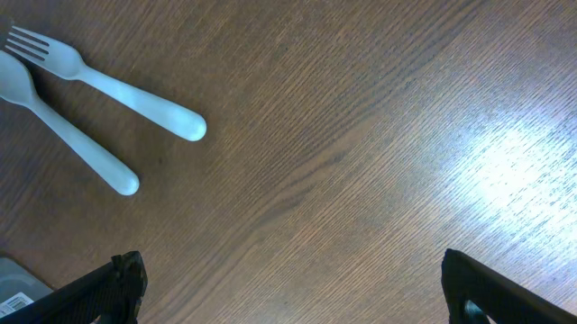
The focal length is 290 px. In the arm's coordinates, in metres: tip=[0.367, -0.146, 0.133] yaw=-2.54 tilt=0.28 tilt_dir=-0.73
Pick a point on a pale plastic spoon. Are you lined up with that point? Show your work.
Pale plastic spoon: pixel (16, 85)
Where the gripper would land: (298, 177)
Offset right in the image: about -0.222 m
Offset up in the image: about 0.071 m
Image right, in the arm's axes = (cos(yaw), sin(yaw)) = (cos(-2.54), sin(-2.54)) = (-0.824, -0.566)
Image up, in the arm's axes = (-sin(yaw), cos(yaw)) = (0.566, -0.824)
Move = offset right * image right + offset up * image up = -0.222 * (-0.824, -0.566) + 0.071 * (0.566, -0.824) = (0.223, 0.067) m
Goal = tip + move = (0.367, -0.146) + (0.223, 0.067) = (0.590, -0.079) m
Distance to move = sqrt(0.223^2 + 0.067^2) = 0.233 m
Lined up (within 0.02 m)? 0.233 >= 0.02, so no
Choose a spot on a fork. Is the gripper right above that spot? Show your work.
Fork: pixel (59, 58)
Where the gripper would land: (298, 177)
Offset right in the image: about -0.185 m
Offset up in the image: about 0.092 m
Image right, in the arm's axes = (cos(yaw), sin(yaw)) = (cos(-2.54), sin(-2.54)) = (-0.824, -0.566)
Image up, in the arm's axes = (-sin(yaw), cos(yaw)) = (0.566, -0.824)
Move = offset right * image right + offset up * image up = -0.185 * (-0.824, -0.566) + 0.092 * (0.566, -0.824) = (0.205, 0.029) m
Goal = tip + move = (0.367, -0.146) + (0.205, 0.029) = (0.572, -0.117) m
Distance to move = sqrt(0.205^2 + 0.029^2) = 0.207 m
Lined up (within 0.02 m)? 0.207 >= 0.02, so no
